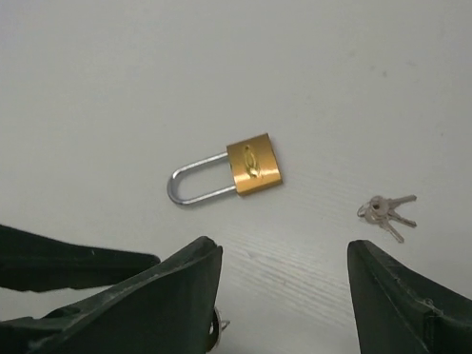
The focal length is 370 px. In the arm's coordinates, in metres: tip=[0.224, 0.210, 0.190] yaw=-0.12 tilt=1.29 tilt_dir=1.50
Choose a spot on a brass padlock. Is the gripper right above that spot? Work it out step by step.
Brass padlock: at (251, 158)
Where the gripper would land: (322, 308)
Gap right in the picture ≈ -0.064 m
Gap up in the picture ≈ 0.142 m
Picture right, in the arm's axes = (cos(yaw), sin(yaw)) = (cos(-0.12), sin(-0.12)) = (0.993, -0.120)
Picture up, in the arm's axes = (-sin(yaw), cos(yaw)) = (0.120, 0.993)
Move = gap right * picture right + gap up * picture up = -0.064 * (0.993, -0.120) + 0.142 * (0.120, 0.993) = (-0.047, 0.149) m
Goal = tip + move = (0.224, 0.210) + (-0.047, 0.149) = (0.177, 0.359) m
Distance to move = sqrt((-0.047)^2 + 0.149^2) = 0.156 m
Lined up (within 0.02 m)? 0.156 >= 0.02, so no
